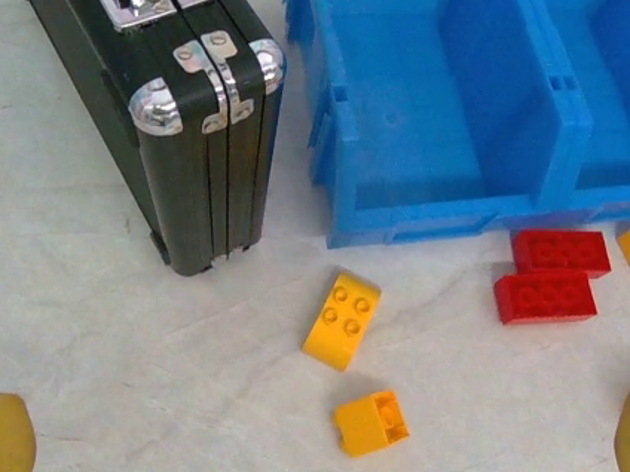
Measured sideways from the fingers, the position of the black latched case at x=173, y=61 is 5.4 cm to the left.
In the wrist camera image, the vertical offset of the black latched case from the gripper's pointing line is 2.5 cm up.
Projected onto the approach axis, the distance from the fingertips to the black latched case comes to 14.8 cm.
